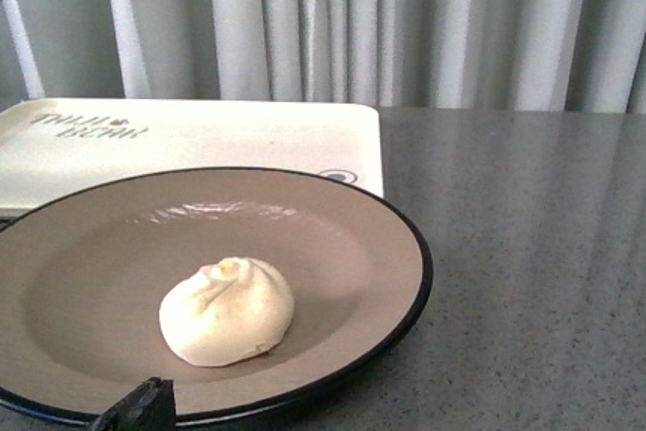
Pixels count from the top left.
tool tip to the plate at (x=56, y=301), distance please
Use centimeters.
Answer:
It's 24.6cm.
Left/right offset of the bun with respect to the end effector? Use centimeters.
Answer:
It's 6.2cm to the left.
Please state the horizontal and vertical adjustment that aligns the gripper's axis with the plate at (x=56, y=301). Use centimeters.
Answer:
Move 15.6cm to the left and 9.2cm down.
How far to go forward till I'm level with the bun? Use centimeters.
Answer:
About 12.8cm.
